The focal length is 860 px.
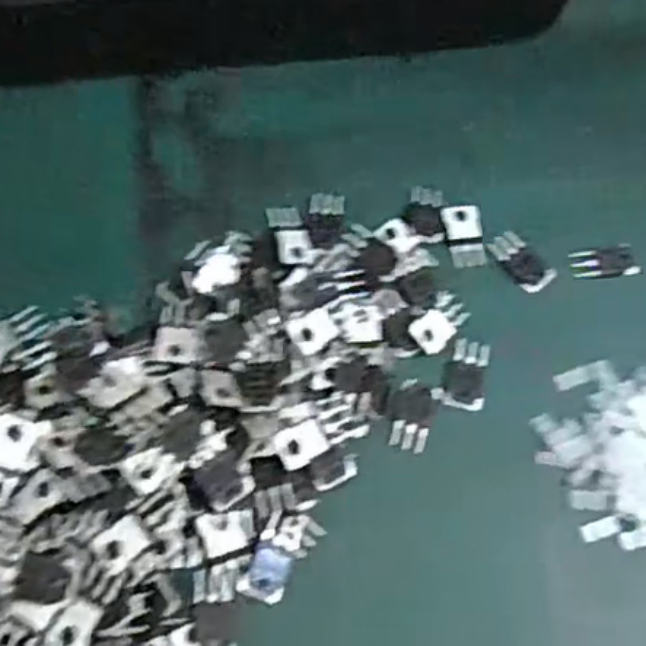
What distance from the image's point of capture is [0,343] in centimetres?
37.1

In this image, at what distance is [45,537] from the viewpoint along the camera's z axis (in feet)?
1.055

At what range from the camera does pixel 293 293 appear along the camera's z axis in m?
0.379

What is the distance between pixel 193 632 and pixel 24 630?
0.058 m

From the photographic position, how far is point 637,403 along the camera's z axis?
36.9cm

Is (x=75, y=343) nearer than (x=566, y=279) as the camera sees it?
Yes

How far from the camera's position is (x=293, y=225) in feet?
1.306

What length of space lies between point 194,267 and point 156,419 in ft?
0.244

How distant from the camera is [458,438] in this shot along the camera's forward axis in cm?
36.9

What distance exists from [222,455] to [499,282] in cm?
14.9

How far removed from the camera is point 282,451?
0.349 metres

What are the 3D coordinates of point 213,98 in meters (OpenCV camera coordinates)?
(-0.055, -0.114, 0.433)

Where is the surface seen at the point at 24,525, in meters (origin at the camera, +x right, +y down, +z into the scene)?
(-0.103, 0.070, 0.315)

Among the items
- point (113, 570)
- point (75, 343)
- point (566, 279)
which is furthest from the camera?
point (566, 279)

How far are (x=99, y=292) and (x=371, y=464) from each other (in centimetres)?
15.5

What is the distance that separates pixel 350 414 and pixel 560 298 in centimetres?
11.7

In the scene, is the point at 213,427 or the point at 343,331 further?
the point at 343,331

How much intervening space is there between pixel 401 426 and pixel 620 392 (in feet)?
0.322

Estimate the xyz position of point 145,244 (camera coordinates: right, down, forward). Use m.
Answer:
(-0.081, -0.037, 0.400)

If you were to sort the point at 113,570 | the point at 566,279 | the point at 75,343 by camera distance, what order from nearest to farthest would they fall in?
the point at 113,570, the point at 75,343, the point at 566,279

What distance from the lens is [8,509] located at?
0.316 metres

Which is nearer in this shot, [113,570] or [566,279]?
[113,570]

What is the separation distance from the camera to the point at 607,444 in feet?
1.190
